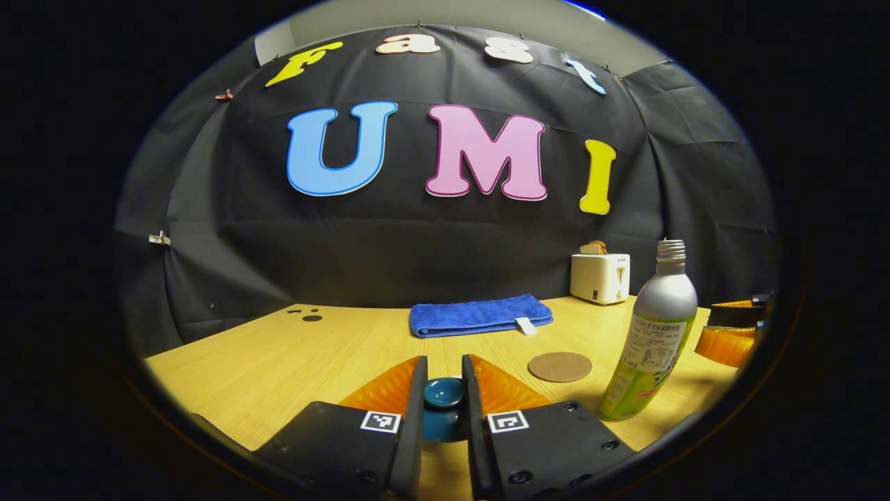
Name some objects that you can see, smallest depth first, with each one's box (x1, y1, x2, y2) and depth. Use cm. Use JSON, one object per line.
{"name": "brown round coaster", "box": [528, 352, 592, 382], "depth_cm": 25.5}
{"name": "blue towel", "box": [409, 294, 553, 337], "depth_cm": 47.7}
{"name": "blue letter U", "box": [287, 102, 398, 196], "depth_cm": 49.9}
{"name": "pink letter M", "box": [426, 105, 547, 200], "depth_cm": 53.4}
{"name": "white toaster", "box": [569, 254, 630, 305], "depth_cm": 53.5}
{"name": "yellow letter I", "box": [580, 140, 616, 215], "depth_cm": 63.1}

